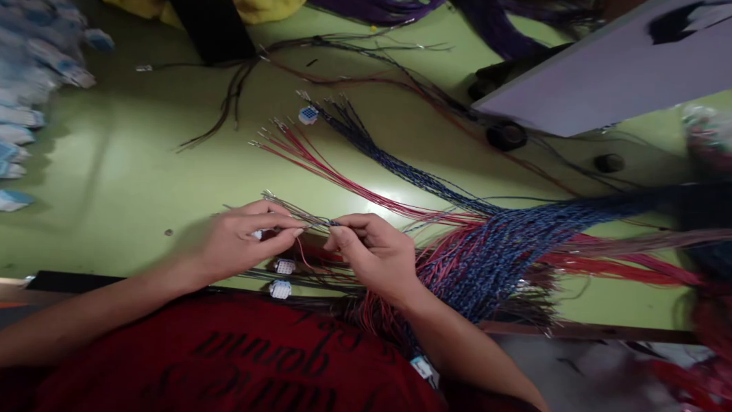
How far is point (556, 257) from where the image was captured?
0.48m

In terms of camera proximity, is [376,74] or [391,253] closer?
[391,253]

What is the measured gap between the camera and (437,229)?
38.0 cm

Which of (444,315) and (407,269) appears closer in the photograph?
(407,269)

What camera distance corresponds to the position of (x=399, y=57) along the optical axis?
17.64 inches

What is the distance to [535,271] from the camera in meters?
0.45

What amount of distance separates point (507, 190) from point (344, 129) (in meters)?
0.39

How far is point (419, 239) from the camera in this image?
1.183ft

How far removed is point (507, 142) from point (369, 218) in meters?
0.39

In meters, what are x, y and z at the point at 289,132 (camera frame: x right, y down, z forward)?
(-0.109, -0.139, 0.293)

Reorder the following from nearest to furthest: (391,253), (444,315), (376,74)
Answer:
(391,253) → (444,315) → (376,74)

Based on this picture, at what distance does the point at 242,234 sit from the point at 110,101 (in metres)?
0.29

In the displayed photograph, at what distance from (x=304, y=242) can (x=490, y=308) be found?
307 mm

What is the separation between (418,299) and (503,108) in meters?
0.46

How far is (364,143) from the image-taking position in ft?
1.10

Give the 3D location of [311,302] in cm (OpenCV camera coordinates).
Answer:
(-6.9, 16.3, 26.8)

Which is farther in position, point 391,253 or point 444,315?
point 444,315

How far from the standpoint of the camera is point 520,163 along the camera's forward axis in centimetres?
51.4

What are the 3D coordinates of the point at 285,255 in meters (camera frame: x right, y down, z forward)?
(-0.103, 0.086, 0.266)

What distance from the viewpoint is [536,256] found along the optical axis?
437 mm

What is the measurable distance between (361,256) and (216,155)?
0.24m

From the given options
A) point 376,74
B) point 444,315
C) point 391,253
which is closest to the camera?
point 391,253

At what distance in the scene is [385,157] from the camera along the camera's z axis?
350mm
